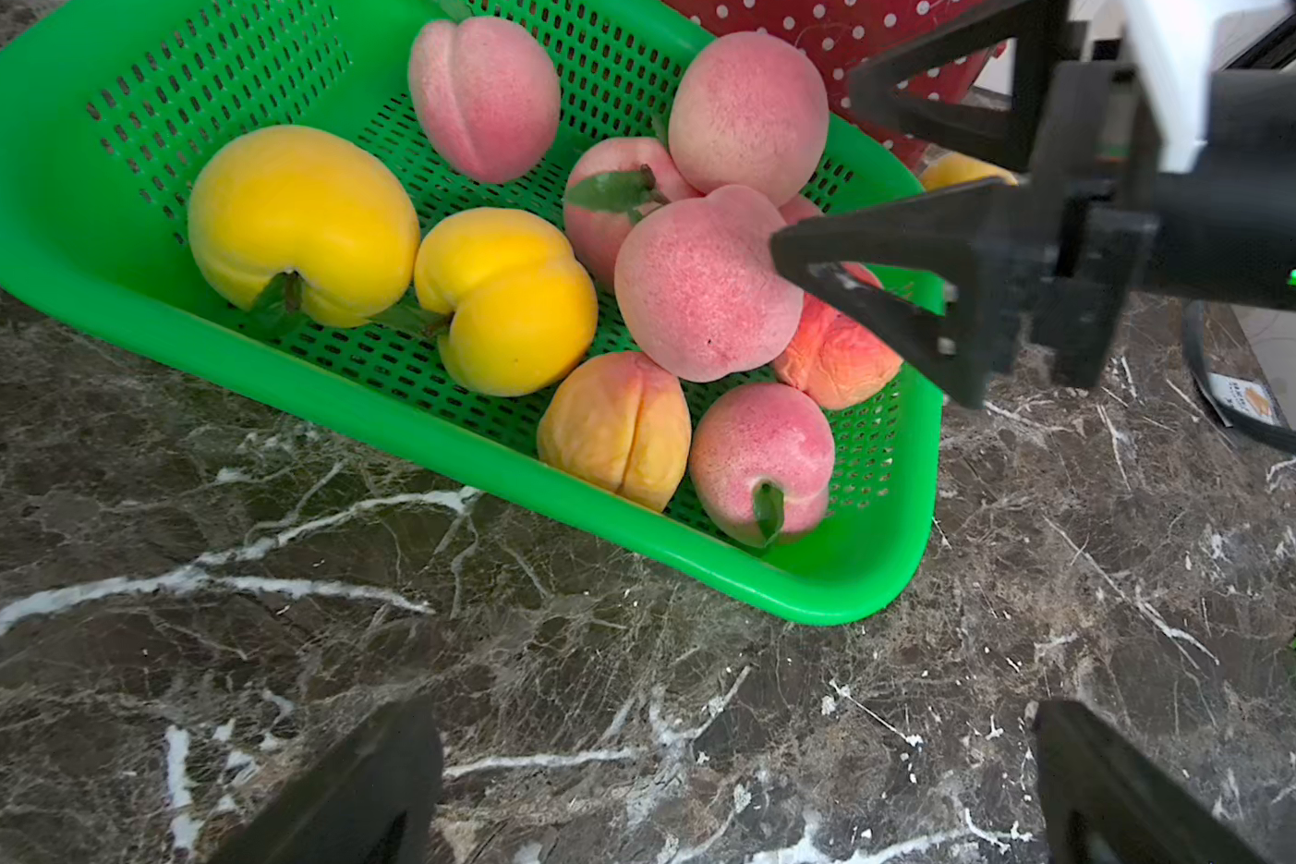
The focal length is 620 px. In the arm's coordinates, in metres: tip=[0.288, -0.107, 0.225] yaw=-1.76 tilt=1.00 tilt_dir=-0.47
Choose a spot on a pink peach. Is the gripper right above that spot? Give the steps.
Pink peach: pixel (482, 77)
Spot straight below the gripper: (534, 724)
Error right in the image ~ -0.071 m
Error up in the image ~ 0.265 m
Image right, in the arm's axes = (cos(yaw), sin(yaw)) = (cos(-1.76), sin(-1.76)) = (-0.188, -0.982)
Image up, in the arm's axes = (-sin(yaw), cos(yaw)) = (0.982, -0.188)
Move = error right * image right + error up * image up = -0.071 * (-0.188, -0.982) + 0.265 * (0.982, -0.188) = (0.274, 0.020) m
Target = tip + move = (0.288, -0.107) + (0.274, 0.020) = (0.562, -0.087) m
Distance to move = sqrt(0.274**2 + 0.020**2) = 0.275 m
Lined up (within 0.02 m)? 0.275 >= 0.02, so no
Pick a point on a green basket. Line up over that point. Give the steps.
Green basket: pixel (254, 23)
Spot straight below the gripper: (534, 724)
Error right in the image ~ -0.167 m
Error up in the image ~ 0.262 m
Image right, in the arm's axes = (cos(yaw), sin(yaw)) = (cos(-1.76), sin(-1.76)) = (-0.188, -0.982)
Image up, in the arm's axes = (-sin(yaw), cos(yaw)) = (0.982, -0.188)
Move = error right * image right + error up * image up = -0.167 * (-0.188, -0.982) + 0.262 * (0.982, -0.188) = (0.289, 0.115) m
Target = tip + move = (0.288, -0.107) + (0.289, 0.115) = (0.577, 0.008) m
Distance to move = sqrt(0.289**2 + 0.115**2) = 0.311 m
Lined up already (within 0.02 m)? 0.311 >= 0.02, so no
